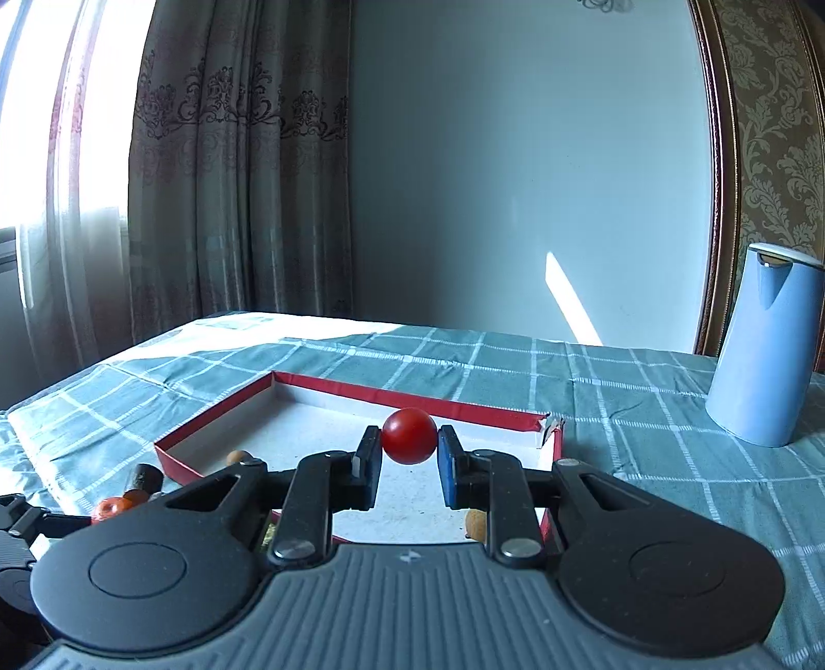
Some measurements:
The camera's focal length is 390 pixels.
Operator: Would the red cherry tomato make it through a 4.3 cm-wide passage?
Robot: Yep
